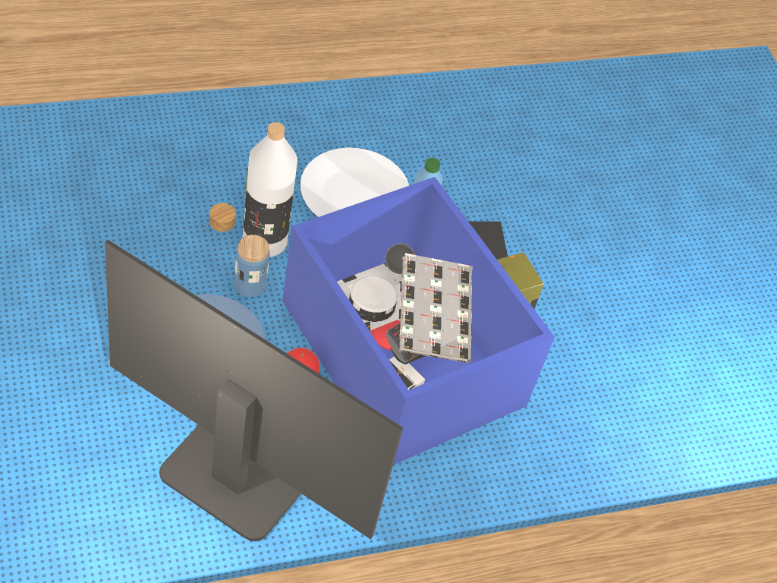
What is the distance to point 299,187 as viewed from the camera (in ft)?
8.99

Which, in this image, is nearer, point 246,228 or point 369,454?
point 369,454

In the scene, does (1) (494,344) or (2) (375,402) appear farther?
(1) (494,344)

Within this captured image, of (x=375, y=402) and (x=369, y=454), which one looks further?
(x=375, y=402)

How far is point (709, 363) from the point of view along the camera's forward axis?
8.564 ft

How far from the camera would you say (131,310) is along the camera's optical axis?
214.0 cm

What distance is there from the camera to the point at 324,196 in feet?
8.95

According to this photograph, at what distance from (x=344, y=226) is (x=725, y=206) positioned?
901 millimetres

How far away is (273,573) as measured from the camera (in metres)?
3.23

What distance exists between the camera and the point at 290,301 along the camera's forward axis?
99.19 inches

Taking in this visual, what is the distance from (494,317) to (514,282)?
104mm

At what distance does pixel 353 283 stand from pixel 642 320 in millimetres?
595

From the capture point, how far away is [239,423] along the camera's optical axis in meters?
2.12

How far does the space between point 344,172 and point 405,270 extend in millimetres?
472

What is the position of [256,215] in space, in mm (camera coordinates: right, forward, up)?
(-246, 2527, 143)

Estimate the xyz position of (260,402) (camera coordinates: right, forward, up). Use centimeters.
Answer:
(-19.8, 209.4, -17.2)

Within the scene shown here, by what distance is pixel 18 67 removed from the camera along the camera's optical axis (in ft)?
13.52
